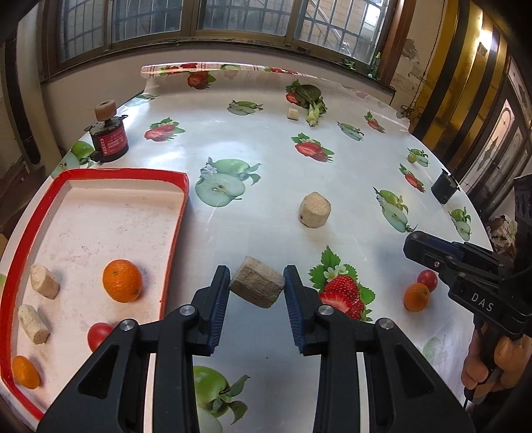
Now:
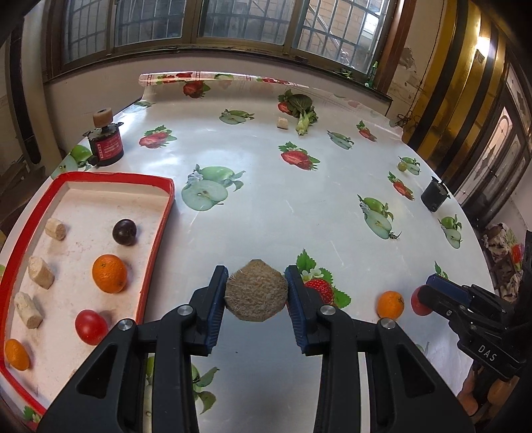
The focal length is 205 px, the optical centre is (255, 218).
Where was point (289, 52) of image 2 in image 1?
[291, 43]
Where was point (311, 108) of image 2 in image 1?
[320, 99]
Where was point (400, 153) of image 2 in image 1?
[408, 144]
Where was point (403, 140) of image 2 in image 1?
[410, 131]
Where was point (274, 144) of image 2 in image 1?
[286, 135]
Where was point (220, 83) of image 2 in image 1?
[226, 74]
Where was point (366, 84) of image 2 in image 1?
[370, 75]
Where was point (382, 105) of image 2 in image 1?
[385, 96]
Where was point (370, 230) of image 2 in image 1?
[388, 223]
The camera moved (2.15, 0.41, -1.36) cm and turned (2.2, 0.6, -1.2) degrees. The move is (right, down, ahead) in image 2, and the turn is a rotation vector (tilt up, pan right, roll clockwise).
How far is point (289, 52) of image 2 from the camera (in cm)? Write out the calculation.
In image 1: (291, 43)
Lens distortion: too large to triangulate
Depth by eye ≈ 96.5 cm
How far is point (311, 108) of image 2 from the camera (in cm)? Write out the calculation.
In image 1: (320, 99)
Lens distortion: too large to triangulate
Depth by eye ≈ 48.2 cm
